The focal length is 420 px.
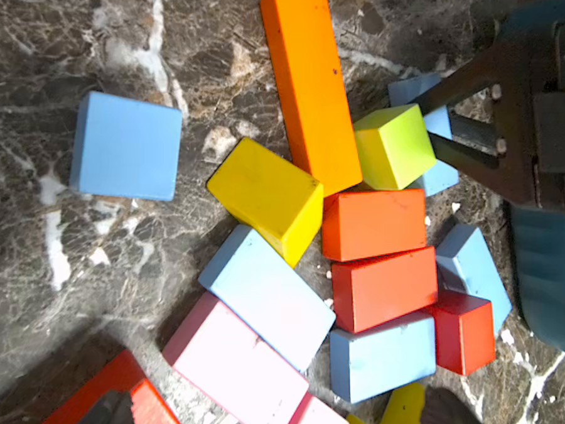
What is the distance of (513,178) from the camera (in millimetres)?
169

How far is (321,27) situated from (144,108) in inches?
3.73

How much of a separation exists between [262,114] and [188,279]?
75 millimetres

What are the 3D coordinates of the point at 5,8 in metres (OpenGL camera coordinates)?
(-0.094, 0.065, -0.134)

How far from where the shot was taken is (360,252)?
20.6 centimetres

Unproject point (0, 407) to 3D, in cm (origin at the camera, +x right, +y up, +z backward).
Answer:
(-9.4, -6.0, -14.4)

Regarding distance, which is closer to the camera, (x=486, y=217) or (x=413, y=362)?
(x=413, y=362)

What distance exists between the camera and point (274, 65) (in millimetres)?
187

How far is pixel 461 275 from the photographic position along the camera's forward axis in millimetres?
249

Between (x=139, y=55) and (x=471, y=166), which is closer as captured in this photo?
(x=139, y=55)

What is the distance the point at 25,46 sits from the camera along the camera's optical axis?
0.139 meters

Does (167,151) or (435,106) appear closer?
(167,151)

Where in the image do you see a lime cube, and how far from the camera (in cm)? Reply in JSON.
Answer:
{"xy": [392, 148], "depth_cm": 19.3}

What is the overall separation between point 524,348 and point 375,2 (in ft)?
0.804

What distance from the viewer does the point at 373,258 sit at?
21.7 cm

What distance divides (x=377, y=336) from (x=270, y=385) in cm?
6.1

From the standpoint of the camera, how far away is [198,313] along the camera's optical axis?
17.1 cm

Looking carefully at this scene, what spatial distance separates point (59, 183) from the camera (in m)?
0.148
